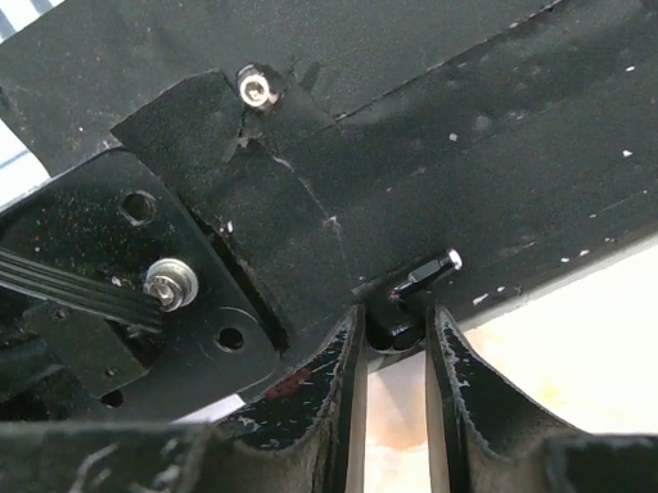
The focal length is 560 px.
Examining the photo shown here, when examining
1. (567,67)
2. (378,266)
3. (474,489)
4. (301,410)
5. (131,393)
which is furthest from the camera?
(131,393)

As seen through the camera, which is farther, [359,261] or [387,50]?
[359,261]

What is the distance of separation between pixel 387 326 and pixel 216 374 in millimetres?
49

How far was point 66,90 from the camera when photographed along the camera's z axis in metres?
0.141

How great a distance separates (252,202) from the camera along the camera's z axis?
14.4cm

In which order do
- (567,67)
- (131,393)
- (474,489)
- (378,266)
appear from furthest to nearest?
1. (131,393)
2. (378,266)
3. (567,67)
4. (474,489)

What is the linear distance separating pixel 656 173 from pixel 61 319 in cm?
15.9

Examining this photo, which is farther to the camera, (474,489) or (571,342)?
(571,342)

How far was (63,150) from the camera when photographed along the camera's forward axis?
5.74 inches

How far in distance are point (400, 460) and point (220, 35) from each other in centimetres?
12.8

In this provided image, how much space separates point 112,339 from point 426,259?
8.8 cm

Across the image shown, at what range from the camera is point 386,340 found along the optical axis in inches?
6.09

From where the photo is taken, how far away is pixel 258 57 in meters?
0.130

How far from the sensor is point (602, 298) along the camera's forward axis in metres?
0.141

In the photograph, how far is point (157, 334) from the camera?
15.8 centimetres

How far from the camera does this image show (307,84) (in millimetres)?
131

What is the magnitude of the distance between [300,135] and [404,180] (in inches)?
1.07

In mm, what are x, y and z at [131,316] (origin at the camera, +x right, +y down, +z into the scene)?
(-51, 18, 155)

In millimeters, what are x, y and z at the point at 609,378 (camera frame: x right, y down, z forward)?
(80, 38, 148)

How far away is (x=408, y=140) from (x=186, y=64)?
5.3 cm

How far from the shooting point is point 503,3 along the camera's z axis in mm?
117

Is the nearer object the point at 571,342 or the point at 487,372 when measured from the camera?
the point at 487,372

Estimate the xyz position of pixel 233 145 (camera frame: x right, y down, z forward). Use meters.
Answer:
(-0.022, -0.024, 0.137)
